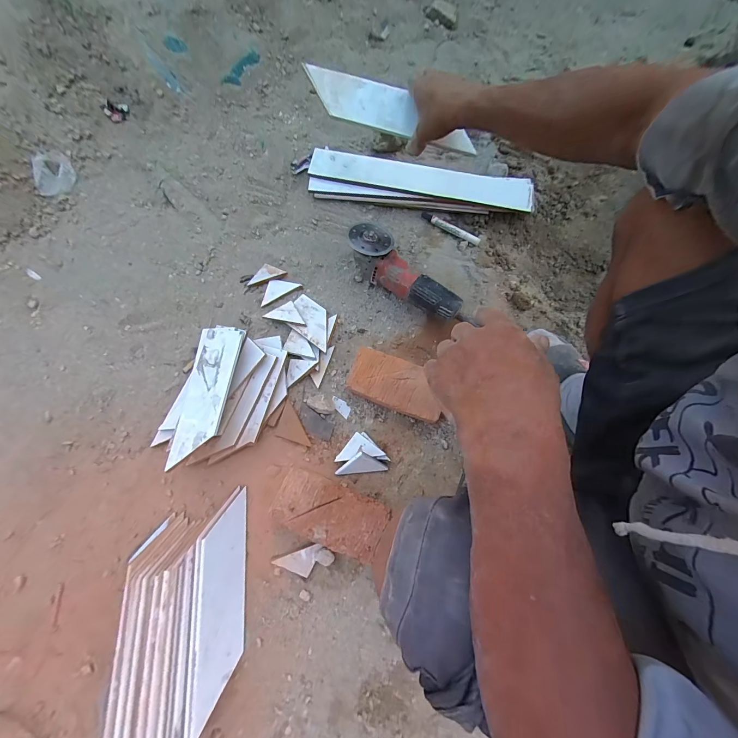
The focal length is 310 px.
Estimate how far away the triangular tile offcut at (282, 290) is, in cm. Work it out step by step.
Edges: (260, 306), (301, 285)
Physical span across the line of sight ≈ 9.8 cm
Span in pixels = √((301 - 260)² + (306 - 285)²) = 46 px
Distance from the camera = focal length × physical span / span in pixels = 310 × 9.8 / 46 = 66.0 cm
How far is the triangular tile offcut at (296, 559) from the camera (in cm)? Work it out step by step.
Edges: (273, 559), (309, 574)
Physical span across the line of sight ≈ 6.7 cm
Span in pixels = √((309 - 273)² + (574 - 559)²) = 39 px
Distance from the camera = focal length × physical span / span in pixels = 310 × 6.7 / 39 = 53.3 cm
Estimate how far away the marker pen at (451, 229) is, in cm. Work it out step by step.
Edges: (421, 214), (480, 244)
Physical span across the line of sight ≈ 14.7 cm
Span in pixels = √((480 - 421)² + (244 - 214)²) = 66 px
Distance from the camera = focal length × physical span / span in pixels = 310 × 14.7 / 66 = 69.0 cm
